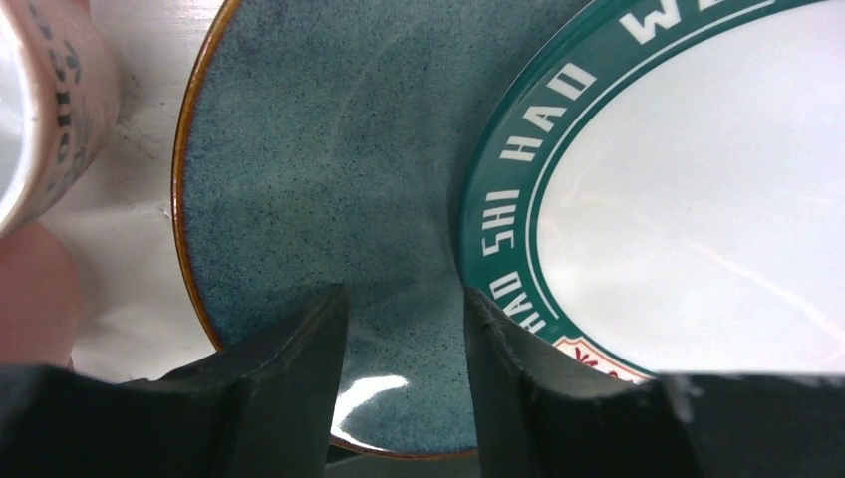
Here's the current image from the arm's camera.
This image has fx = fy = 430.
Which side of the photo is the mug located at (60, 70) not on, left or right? right
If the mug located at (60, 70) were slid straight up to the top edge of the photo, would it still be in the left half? yes
